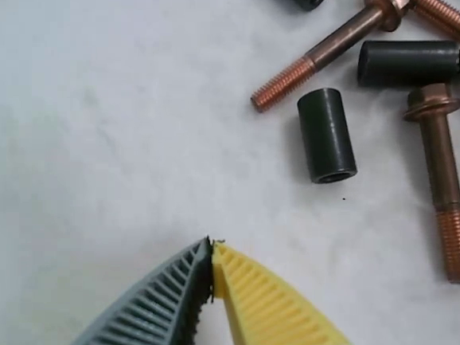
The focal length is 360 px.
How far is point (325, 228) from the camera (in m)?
0.147
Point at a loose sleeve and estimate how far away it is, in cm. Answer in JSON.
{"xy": [327, 135], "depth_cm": 14.0}
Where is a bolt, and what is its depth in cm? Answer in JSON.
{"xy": [442, 188], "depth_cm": 13.7}
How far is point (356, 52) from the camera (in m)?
0.163
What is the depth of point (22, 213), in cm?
17.0
